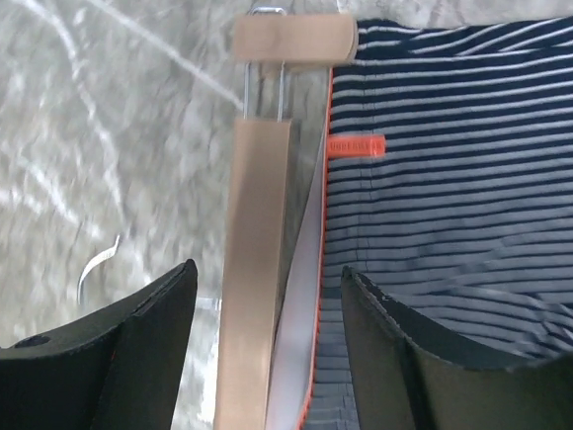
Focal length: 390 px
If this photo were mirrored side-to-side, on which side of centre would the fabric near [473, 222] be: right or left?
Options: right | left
left
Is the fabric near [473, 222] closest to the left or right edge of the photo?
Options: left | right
right
